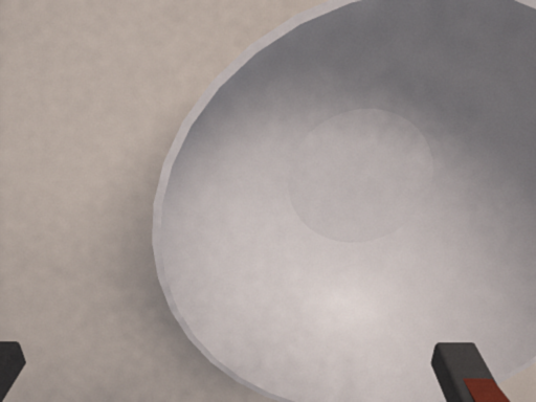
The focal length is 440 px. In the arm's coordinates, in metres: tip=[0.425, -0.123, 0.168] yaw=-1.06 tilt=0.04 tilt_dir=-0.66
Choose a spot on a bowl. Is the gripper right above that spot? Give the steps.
Bowl: pixel (359, 201)
Where the gripper would land: (238, 176)
Error right in the image ≈ 0.063 m
Error up in the image ≈ -0.020 m
Image right, in the arm's axes = (cos(yaw), sin(yaw)) = (cos(-1.06), sin(-1.06)) = (0.489, -0.872)
Image up, in the arm's axes = (-sin(yaw), cos(yaw)) = (0.872, 0.489)
Move = error right × image right + error up × image up = 0.063 × (0.489, -0.872) + (-0.020) × (0.872, 0.489) = (0.013, -0.065) m
Goal = tip + move = (0.425, -0.123) + (0.013, -0.065) = (0.438, -0.188) m
Length of the move = √(0.013² + (-0.065)²) = 0.066 m
Lined up (within 0.02 m)? 0.066 ≥ 0.02, so no
